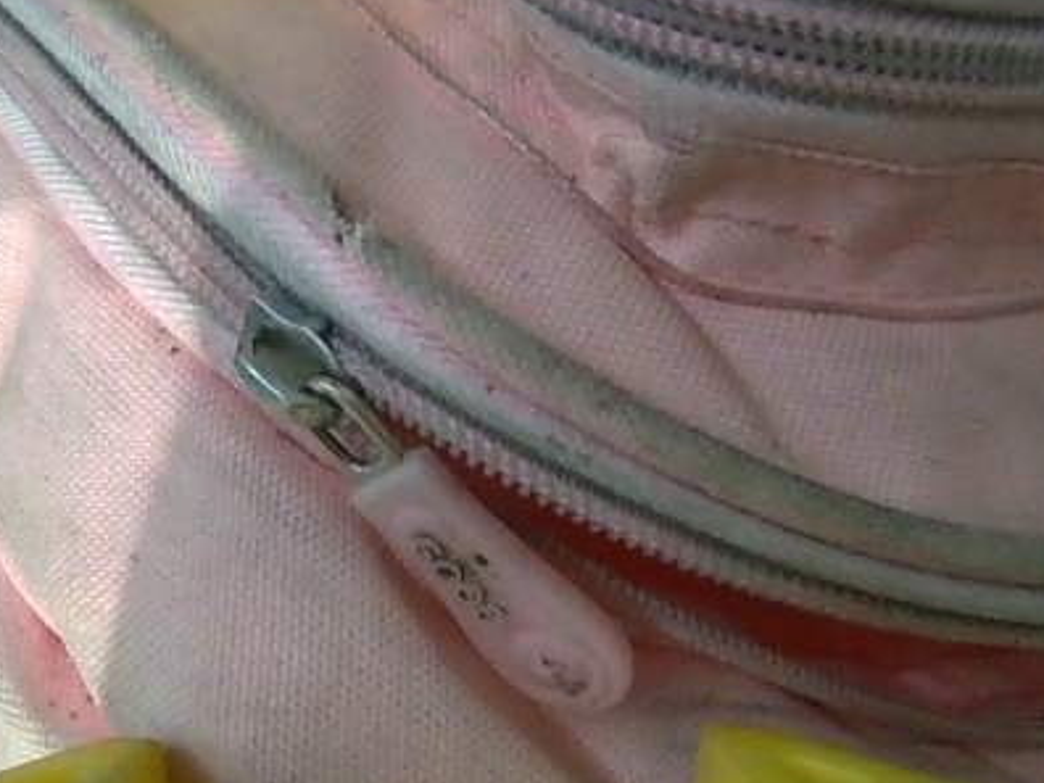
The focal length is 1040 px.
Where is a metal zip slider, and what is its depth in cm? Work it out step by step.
Location: (547, 639)
Edge pixels: (244, 330), (614, 706)
Apparent size = √((614 - 244)² + (706 - 330)²) = 528 px
Physical size ≈ 4.5 cm
Distance from the camera = focal length × physical size / apparent size = 1040 × 4.5 / 528 = 8.9 cm
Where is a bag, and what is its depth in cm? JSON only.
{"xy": [599, 304], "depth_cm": 9.0}
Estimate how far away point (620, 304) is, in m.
0.091
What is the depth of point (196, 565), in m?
0.093
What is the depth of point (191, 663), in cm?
9.1
